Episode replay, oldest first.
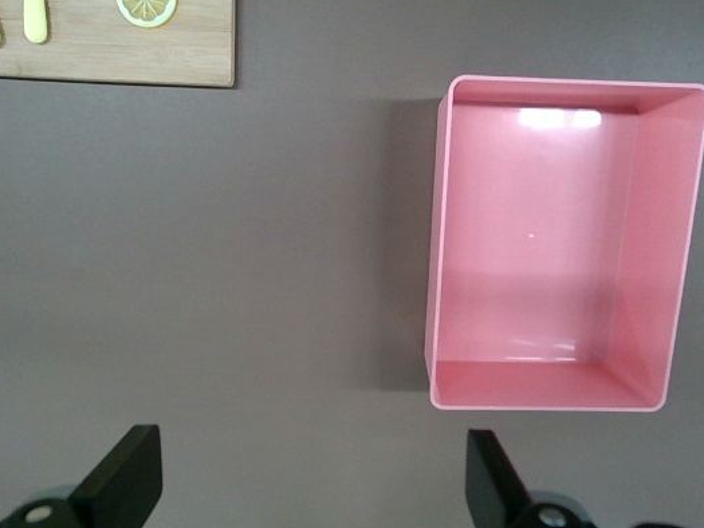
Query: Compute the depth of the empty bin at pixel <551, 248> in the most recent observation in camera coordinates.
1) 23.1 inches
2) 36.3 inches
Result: 1) 23.1 inches
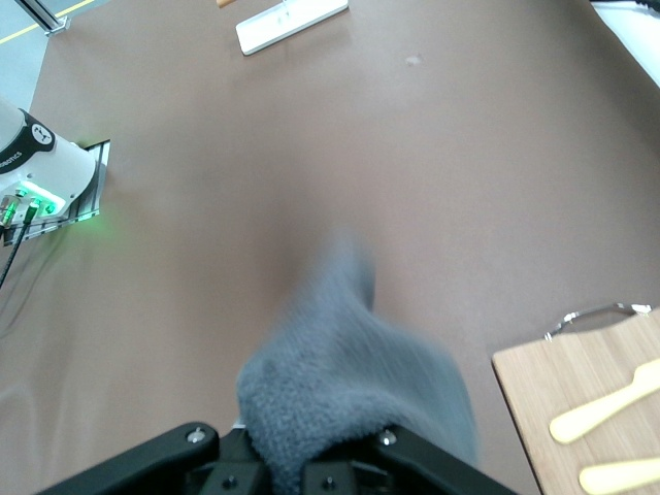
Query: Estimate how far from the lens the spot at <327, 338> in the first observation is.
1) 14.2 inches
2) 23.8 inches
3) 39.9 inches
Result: 2) 23.8 inches
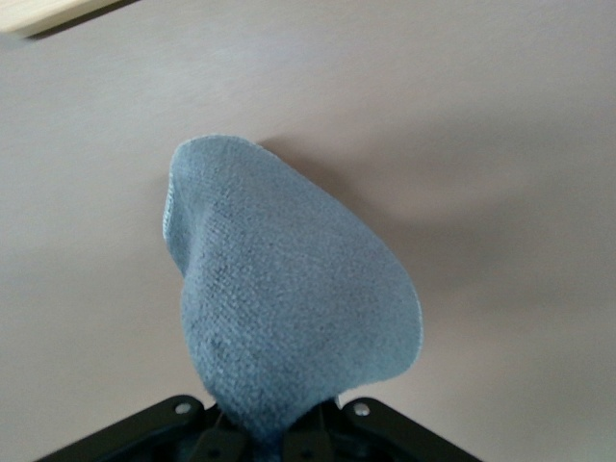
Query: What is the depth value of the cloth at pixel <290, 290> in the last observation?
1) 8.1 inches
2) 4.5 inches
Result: 2) 4.5 inches
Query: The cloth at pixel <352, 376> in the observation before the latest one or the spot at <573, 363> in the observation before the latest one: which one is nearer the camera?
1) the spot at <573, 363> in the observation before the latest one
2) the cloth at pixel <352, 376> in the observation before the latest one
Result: 2) the cloth at pixel <352, 376> in the observation before the latest one
